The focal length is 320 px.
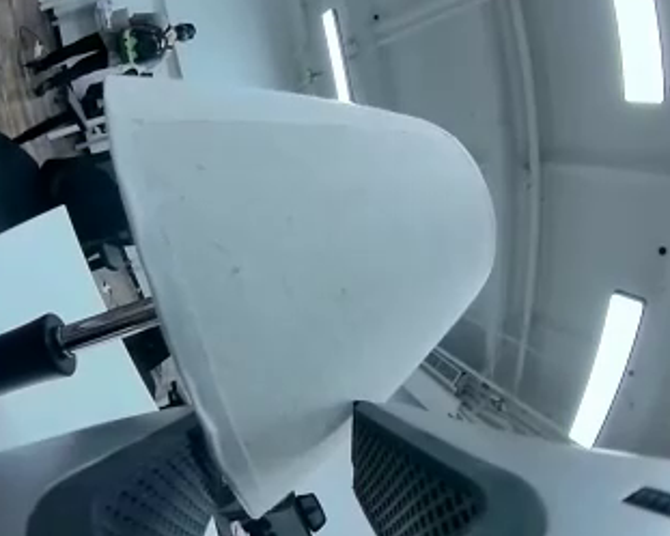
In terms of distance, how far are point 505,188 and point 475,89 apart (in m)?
0.837

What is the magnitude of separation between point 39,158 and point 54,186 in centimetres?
164.1

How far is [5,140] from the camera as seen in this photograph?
73.0cm

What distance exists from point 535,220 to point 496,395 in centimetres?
165.1

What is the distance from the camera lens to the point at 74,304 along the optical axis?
0.442 m

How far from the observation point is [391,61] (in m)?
2.945

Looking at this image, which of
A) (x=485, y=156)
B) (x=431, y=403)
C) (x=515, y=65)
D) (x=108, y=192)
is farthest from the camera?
(x=431, y=403)

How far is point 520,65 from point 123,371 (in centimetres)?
283.6

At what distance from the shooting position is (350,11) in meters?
2.809

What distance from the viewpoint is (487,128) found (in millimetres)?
2437

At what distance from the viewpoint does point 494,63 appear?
2.118 meters

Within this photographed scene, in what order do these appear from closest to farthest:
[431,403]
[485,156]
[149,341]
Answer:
[149,341]
[485,156]
[431,403]

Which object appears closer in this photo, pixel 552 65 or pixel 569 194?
pixel 552 65

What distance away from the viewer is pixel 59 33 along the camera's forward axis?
2.218 meters

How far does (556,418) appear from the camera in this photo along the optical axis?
8.891 feet

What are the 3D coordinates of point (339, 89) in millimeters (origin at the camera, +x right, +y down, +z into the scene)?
(77, -1700, 2856)

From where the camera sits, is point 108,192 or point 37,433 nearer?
point 37,433

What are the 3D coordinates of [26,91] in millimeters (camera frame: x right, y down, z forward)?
(-2381, -1379, 1659)

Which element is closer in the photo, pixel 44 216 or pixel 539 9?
pixel 44 216

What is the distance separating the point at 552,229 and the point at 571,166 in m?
0.513

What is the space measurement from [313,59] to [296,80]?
0.374 metres

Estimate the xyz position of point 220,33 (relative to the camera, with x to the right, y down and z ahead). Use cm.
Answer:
(-125.9, -274.2, 308.4)

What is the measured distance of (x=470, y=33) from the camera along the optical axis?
215.9 cm
